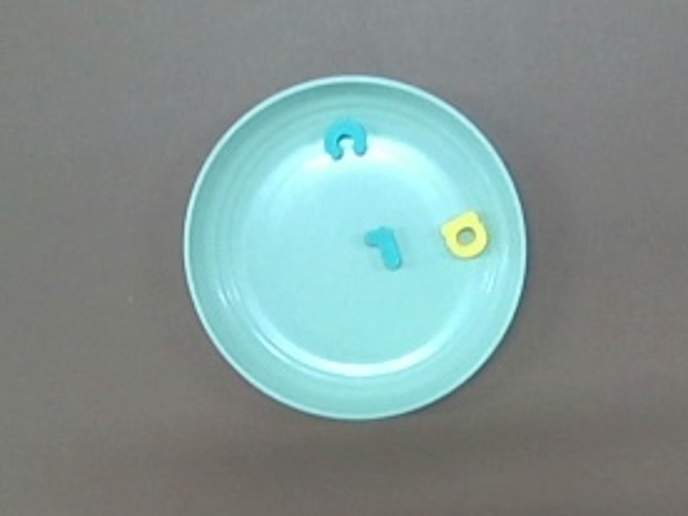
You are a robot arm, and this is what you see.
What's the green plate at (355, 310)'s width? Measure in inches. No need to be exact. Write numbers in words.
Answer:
eight inches
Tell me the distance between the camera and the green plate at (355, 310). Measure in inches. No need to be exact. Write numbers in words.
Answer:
twenty-three inches
